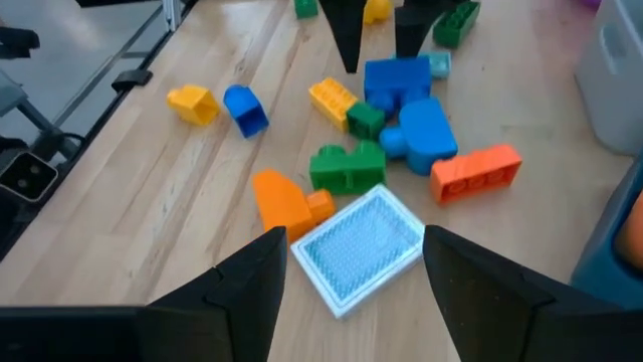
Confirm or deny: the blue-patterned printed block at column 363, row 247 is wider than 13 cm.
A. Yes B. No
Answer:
B
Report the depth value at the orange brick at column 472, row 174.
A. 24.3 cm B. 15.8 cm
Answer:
A
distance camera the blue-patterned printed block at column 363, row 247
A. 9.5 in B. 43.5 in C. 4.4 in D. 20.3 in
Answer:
A
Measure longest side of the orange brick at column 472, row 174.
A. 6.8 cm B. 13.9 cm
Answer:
A
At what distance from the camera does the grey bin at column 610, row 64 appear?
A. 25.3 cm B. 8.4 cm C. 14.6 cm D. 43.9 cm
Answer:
A
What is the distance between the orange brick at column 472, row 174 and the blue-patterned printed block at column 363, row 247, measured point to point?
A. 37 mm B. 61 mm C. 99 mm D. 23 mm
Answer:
C
